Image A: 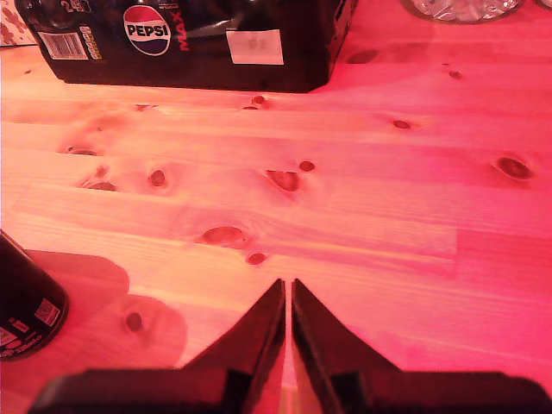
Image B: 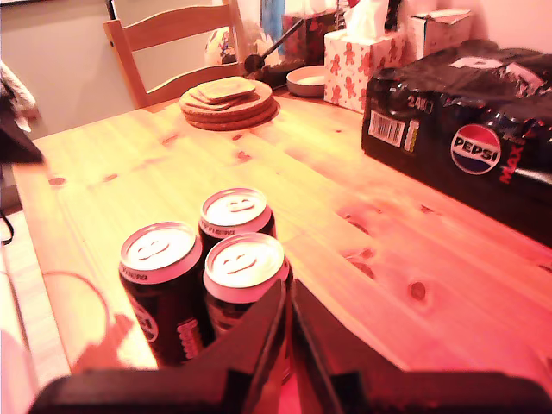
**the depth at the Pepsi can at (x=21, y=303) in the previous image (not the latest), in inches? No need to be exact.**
10 inches.

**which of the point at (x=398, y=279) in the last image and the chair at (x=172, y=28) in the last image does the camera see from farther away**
My answer is the chair at (x=172, y=28) in the last image.

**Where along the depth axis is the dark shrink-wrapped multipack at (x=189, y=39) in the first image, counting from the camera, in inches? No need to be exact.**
It's 17 inches away.

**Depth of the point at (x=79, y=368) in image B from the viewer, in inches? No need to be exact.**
I'd say 13 inches.

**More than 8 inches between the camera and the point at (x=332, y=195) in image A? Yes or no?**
Yes.

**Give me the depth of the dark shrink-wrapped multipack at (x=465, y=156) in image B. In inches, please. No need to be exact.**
That's 18 inches.

